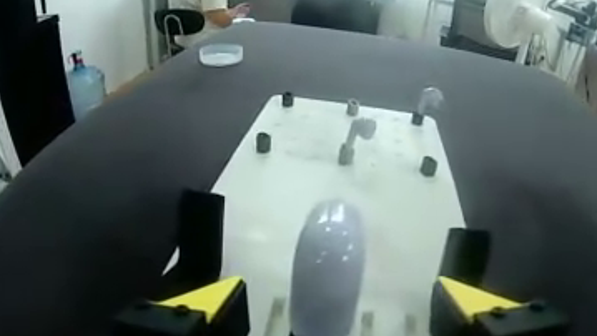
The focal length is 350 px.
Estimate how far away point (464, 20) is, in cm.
160.5
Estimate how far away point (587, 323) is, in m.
0.141
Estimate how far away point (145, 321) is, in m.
0.065
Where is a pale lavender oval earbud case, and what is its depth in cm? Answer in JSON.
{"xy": [326, 273], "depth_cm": 10.2}
